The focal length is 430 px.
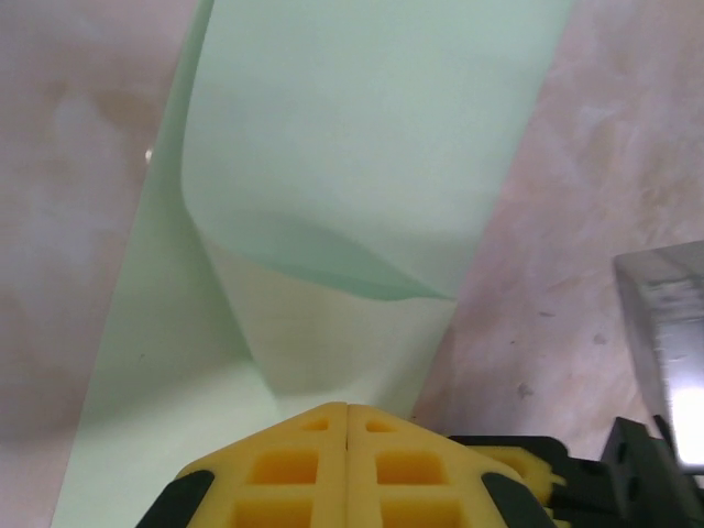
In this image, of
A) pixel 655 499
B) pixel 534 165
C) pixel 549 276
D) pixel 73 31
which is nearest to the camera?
pixel 73 31

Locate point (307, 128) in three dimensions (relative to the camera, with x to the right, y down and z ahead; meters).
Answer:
(-0.009, -0.032, 0.099)

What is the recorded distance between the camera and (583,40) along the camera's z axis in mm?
139

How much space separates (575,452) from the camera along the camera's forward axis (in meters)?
0.222

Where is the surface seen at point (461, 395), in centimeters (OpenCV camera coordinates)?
(4.2, 4.6, 15.7)

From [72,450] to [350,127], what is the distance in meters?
0.095

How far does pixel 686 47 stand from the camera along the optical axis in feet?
0.567

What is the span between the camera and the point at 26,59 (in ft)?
0.231

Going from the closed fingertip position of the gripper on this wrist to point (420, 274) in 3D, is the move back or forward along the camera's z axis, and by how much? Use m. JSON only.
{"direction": "forward", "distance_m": 0.036}

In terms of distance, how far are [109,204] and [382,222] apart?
6.5cm

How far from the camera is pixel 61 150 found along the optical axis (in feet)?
0.249

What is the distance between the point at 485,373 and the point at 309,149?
0.108 metres

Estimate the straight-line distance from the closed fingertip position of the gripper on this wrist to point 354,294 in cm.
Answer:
3.7

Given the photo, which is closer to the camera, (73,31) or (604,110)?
(73,31)

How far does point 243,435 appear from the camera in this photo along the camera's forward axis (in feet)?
0.370

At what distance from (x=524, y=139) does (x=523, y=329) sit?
0.234 ft

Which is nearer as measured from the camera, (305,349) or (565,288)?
(305,349)

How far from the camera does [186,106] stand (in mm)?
85

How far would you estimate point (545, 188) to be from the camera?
0.491 ft

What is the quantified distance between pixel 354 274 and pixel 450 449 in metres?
0.056

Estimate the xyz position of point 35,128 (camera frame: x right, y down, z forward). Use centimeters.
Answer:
(-5.3, -2.4, 7.3)

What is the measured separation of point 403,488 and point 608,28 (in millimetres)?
161

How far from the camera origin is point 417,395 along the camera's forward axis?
144 millimetres

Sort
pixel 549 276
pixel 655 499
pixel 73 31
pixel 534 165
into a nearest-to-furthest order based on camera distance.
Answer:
pixel 73 31, pixel 655 499, pixel 534 165, pixel 549 276

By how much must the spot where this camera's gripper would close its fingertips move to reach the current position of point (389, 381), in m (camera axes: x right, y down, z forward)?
(0.013, 0.001, 0.042)

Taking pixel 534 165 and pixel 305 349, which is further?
pixel 534 165

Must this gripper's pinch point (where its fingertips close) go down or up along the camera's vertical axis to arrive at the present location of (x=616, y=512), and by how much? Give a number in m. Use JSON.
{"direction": "down", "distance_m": 0.022}
